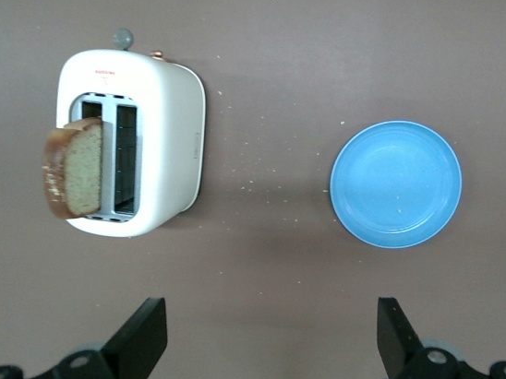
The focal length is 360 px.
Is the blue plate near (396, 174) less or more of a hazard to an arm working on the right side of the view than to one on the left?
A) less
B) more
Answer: B)
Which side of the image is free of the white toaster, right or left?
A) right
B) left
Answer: A)
